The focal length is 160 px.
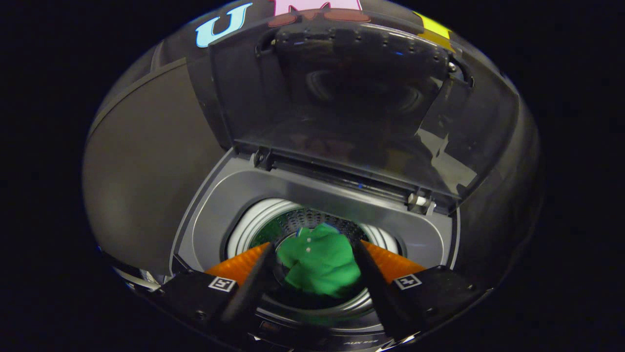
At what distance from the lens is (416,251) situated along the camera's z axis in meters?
0.183

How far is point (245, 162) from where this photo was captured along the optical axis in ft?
0.882

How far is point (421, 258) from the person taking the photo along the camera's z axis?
16.5 centimetres

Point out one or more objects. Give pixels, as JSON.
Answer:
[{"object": "washing machine", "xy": [215, 214]}, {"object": "green shirt", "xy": [317, 264]}, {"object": "lid", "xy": [362, 102]}, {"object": "drum", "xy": [254, 220]}]
